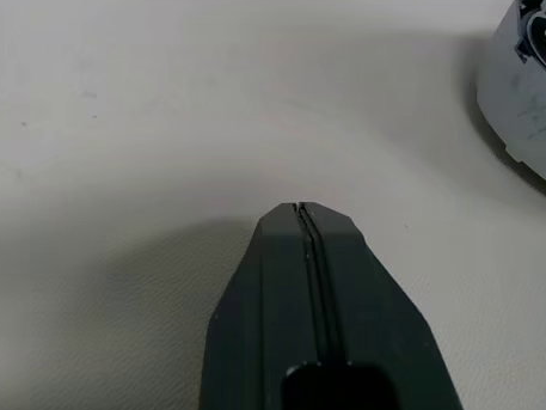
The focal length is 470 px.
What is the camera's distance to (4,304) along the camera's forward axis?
3.61 inches

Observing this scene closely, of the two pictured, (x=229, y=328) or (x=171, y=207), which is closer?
(x=229, y=328)

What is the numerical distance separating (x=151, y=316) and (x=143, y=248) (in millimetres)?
16

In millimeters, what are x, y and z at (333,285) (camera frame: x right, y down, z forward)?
(8, 11, 67)

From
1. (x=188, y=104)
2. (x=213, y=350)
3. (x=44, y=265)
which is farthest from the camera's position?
(x=188, y=104)

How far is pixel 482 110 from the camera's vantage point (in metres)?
0.14

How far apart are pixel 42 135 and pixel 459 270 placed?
10.8cm

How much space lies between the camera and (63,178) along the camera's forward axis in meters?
0.11

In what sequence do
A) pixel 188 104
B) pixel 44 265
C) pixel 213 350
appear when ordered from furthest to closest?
pixel 188 104 → pixel 44 265 → pixel 213 350

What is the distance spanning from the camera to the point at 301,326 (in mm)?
63

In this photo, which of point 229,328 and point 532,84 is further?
point 532,84

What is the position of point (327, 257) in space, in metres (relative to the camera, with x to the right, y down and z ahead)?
(0.008, 0.008, 0.071)

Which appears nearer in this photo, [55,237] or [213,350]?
[213,350]

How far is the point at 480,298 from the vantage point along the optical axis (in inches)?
4.27

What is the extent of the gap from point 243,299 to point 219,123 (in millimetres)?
72

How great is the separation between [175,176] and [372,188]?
5.1 cm

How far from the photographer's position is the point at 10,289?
9.4 centimetres

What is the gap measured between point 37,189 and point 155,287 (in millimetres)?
38

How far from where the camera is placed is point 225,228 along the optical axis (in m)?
0.11

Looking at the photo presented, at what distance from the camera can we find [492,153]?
5.72 inches

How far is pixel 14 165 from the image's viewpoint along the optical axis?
110 millimetres

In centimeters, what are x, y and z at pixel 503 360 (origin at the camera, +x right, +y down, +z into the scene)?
(4.7, 3.2, 9.8)

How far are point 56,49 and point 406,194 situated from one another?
11.1 cm
